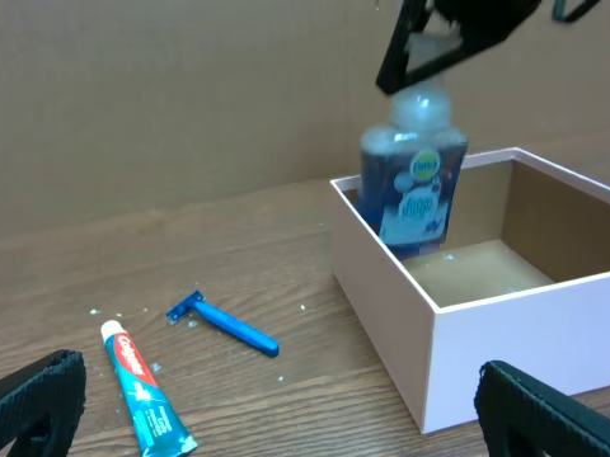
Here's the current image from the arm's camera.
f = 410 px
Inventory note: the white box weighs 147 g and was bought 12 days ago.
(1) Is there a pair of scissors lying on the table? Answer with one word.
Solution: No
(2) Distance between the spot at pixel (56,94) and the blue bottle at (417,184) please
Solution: It comes to 45.5 centimetres.
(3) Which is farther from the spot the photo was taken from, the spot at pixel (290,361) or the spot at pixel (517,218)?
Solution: The more distant is the spot at pixel (517,218).
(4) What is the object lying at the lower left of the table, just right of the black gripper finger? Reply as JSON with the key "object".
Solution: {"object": "tube of toothpaste"}
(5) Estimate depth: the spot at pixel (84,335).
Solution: It's roughly 36.6 centimetres from the lens.
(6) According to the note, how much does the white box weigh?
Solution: The white box weighs 147 g.
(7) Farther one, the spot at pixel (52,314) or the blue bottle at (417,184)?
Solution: Probably the spot at pixel (52,314).
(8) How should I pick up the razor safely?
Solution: Grip it by the handle and keep clear of the blade end.
